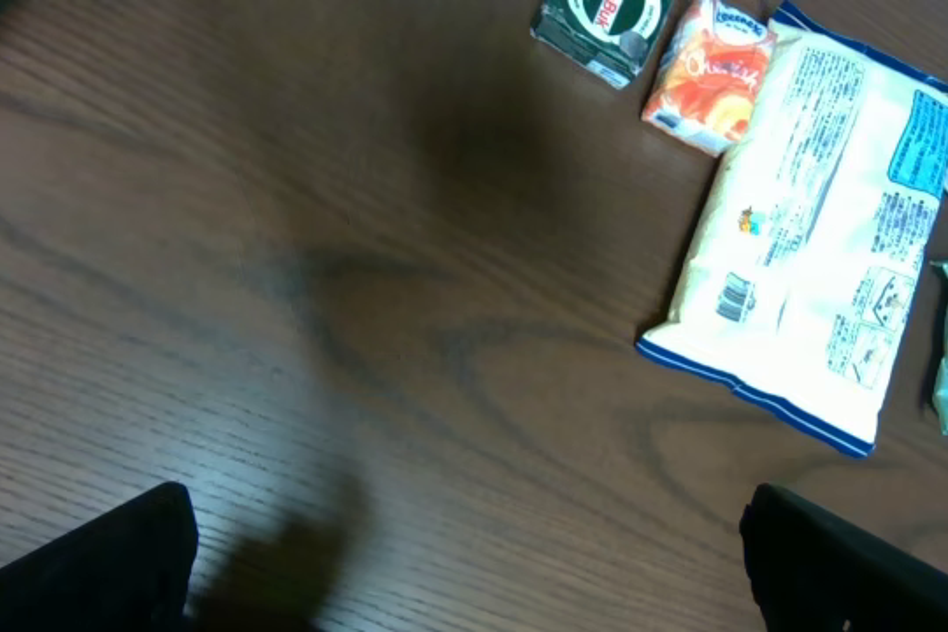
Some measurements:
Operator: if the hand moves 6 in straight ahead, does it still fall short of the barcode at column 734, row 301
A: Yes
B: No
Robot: A
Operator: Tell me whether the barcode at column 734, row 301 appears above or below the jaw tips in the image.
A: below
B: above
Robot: B
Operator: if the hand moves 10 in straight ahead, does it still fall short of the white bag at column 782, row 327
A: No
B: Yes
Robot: A
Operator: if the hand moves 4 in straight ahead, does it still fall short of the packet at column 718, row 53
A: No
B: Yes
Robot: B
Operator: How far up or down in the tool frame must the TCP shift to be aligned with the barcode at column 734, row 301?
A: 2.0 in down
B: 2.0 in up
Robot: A
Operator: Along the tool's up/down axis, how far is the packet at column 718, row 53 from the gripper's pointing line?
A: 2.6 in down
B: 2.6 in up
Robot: B
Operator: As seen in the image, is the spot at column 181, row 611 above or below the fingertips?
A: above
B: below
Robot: B
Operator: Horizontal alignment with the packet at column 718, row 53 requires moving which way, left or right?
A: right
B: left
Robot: A
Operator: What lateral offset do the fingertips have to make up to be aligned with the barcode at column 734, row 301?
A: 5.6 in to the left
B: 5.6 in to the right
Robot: B
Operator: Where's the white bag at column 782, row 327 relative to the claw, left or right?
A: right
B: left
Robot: A
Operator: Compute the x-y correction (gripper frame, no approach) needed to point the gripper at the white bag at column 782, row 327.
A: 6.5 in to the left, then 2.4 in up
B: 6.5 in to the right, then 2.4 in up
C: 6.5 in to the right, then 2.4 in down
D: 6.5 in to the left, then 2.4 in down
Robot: C
